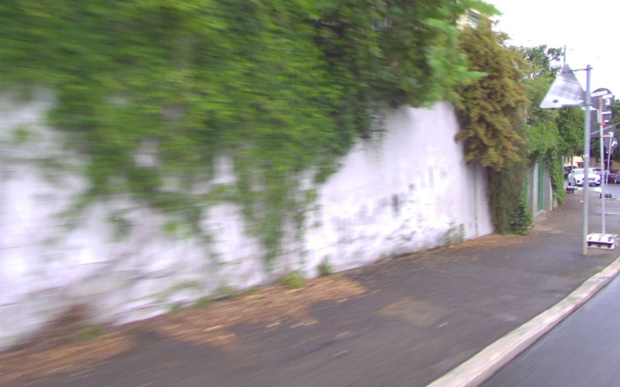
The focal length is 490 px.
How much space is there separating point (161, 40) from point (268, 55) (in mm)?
1328

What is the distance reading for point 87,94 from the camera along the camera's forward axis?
3.58 metres

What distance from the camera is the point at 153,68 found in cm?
412

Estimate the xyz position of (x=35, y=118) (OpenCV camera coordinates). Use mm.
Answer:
(-2030, -529, 3465)

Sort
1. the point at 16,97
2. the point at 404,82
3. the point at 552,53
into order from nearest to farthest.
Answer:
the point at 16,97 → the point at 404,82 → the point at 552,53

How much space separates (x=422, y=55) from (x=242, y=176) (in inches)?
121

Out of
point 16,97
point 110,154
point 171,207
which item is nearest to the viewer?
point 16,97

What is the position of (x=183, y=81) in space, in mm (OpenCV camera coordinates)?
(-1109, -945, 4213)

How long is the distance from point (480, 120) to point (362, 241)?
406cm

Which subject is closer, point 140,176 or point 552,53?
point 140,176

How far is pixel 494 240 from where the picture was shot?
9942mm

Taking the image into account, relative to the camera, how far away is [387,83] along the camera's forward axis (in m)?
7.07

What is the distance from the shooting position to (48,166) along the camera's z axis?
11.6ft

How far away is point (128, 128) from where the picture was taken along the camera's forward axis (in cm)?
399

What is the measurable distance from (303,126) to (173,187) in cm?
184

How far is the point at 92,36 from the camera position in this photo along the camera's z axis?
3.55m

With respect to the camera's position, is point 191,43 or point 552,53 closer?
point 191,43

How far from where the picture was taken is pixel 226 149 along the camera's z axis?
4894 millimetres

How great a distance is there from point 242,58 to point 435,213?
495 cm

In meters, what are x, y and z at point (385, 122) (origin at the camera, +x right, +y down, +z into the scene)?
(1.08, -1.00, 7.25)

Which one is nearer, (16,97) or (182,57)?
(16,97)

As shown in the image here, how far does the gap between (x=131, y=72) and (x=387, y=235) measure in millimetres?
4524

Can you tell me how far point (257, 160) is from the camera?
17.1 ft
